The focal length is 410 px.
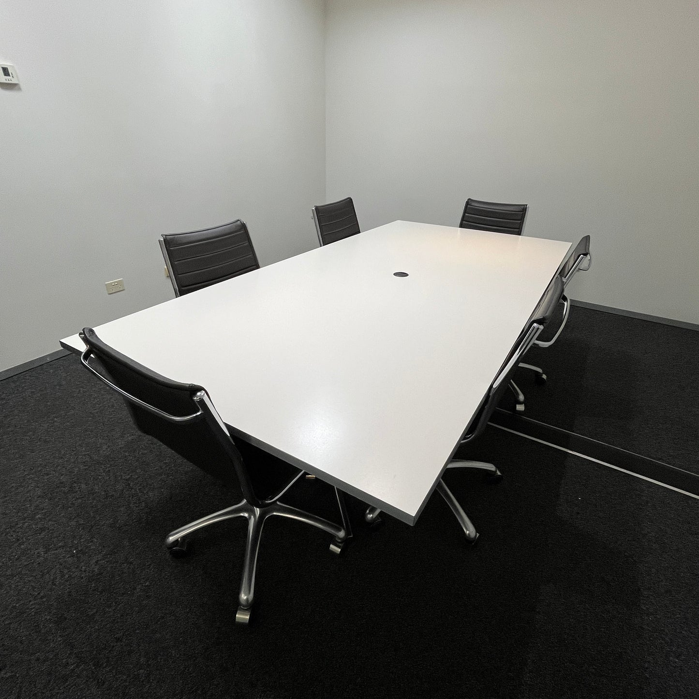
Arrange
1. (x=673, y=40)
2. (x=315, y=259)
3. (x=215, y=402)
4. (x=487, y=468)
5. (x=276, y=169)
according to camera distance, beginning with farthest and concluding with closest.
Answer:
(x=276, y=169), (x=673, y=40), (x=315, y=259), (x=487, y=468), (x=215, y=402)

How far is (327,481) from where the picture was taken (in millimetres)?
833

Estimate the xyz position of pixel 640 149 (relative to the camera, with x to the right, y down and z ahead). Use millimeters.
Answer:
(2074, -1423, 2922)

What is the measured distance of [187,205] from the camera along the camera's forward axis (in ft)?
10.1

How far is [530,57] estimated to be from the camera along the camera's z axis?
3.05 metres

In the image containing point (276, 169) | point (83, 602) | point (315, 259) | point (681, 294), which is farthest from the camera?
point (276, 169)

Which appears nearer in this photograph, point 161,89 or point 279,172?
point 161,89

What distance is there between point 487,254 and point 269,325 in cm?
144

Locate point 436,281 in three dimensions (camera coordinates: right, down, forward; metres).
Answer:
(0.39, -0.31, 1.86)

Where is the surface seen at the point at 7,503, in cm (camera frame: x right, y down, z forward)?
(-135, 61, 161)

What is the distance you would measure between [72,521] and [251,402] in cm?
110

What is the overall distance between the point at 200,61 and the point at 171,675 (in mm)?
3415

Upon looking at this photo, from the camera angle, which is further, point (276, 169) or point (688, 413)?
point (276, 169)

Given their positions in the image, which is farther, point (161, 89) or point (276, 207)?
point (276, 207)

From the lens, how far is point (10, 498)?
64.2 inches

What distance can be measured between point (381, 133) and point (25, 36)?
2675 millimetres

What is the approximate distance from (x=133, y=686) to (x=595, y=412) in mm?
2278

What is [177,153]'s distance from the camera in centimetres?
289

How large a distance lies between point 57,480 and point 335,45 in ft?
13.4

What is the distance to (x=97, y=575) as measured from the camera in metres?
1.38

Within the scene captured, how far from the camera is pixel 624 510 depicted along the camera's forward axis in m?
1.65

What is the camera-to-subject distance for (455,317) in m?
1.50

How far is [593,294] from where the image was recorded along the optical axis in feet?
11.3
